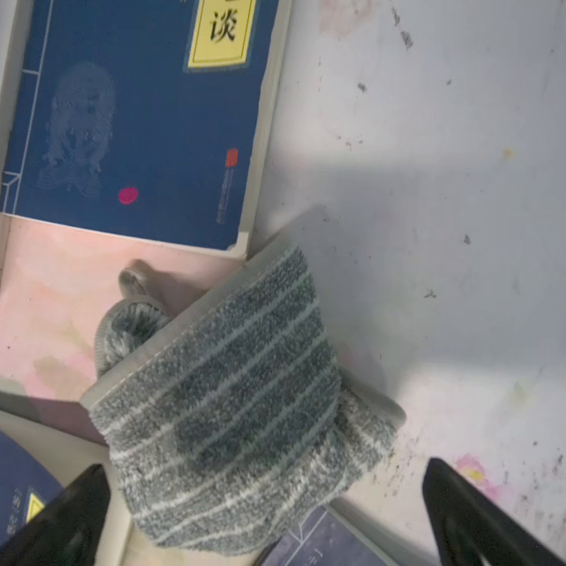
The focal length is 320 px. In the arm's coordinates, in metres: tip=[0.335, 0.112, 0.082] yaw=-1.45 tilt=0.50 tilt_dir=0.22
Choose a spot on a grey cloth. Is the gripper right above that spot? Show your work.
Grey cloth: at (221, 392)
Going straight down, the gripper lands at: (257, 433)
Offset right in the image: about -0.013 m
Offset up in the image: about 0.015 m
Image right, in the arm's axes = (cos(yaw), sin(yaw)) = (cos(-1.45), sin(-1.45)) = (0.121, -0.993)
Image up, in the arm's axes = (-sin(yaw), cos(yaw)) = (0.993, 0.121)
Move = offset right * image right + offset up * image up = -0.013 * (0.121, -0.993) + 0.015 * (0.993, 0.121) = (0.013, 0.015) m
Goal = tip + move = (0.335, 0.112) + (0.013, 0.015) = (0.348, 0.127) m
Distance to move = sqrt(0.013^2 + 0.015^2) = 0.01985 m
Lined up (within 0.02 m)? 0.01985 < 0.02, so yes
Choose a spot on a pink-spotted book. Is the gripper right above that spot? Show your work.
Pink-spotted book: at (144, 123)
Going straight down, the gripper lands at: (257, 433)
Offset right in the image: about -0.058 m
Offset up in the image: about 0.128 m
Image right, in the arm's axes = (cos(yaw), sin(yaw)) = (cos(-1.45), sin(-1.45)) = (0.121, -0.993)
Image up, in the arm's axes = (-sin(yaw), cos(yaw)) = (0.993, 0.121)
Move = offset right * image right + offset up * image up = -0.058 * (0.121, -0.993) + 0.128 * (0.993, 0.121) = (0.120, 0.073) m
Goal = tip + move = (0.335, 0.112) + (0.120, 0.073) = (0.455, 0.185) m
Distance to move = sqrt(0.120^2 + 0.073^2) = 0.140 m
Lined up (within 0.02 m)? 0.140 >= 0.02, so no
